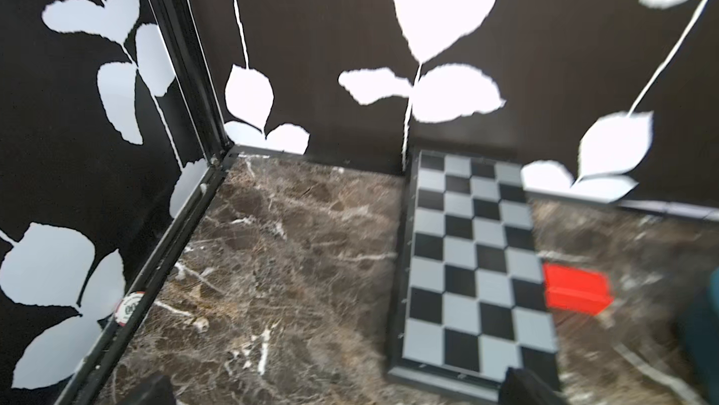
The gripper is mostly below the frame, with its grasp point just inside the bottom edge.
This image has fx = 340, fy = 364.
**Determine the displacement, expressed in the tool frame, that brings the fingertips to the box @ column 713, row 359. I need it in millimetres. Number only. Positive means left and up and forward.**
-321, -157, 131

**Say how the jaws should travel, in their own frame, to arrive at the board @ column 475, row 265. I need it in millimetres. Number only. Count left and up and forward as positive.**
-145, -128, 213

